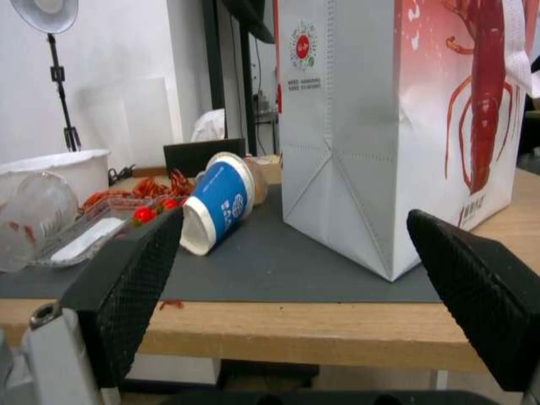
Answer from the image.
How far does the surface at (214, 95) lie from the point of view of this shot?
A) 94.0 centimetres
B) 189.9 centimetres
C) 383.5 centimetres
A)

Tell me which of the surface at (201, 140) and the surface at (477, 106) sits nearer to the lens.
A) the surface at (201, 140)
B) the surface at (477, 106)
B)

Range to the surface at (495, 307)?
A) 4.3 centimetres
B) 2.5 centimetres
C) 7.4 centimetres
D) 1.5 centimetres
C)

What is the depth value of the surface at (433, 57)?
A) 21.7 centimetres
B) 35.3 centimetres
C) 93.3 centimetres
D) 57.4 centimetres
A)

What's the as-the-crow-flies distance from the surface at (433, 57) to the surface at (201, 140)?
A) 66.9 centimetres
B) 37.1 centimetres
A)

How far away from the viewer does the surface at (202, 352) sit?
A) 41.9 centimetres
B) 21.7 centimetres
B)

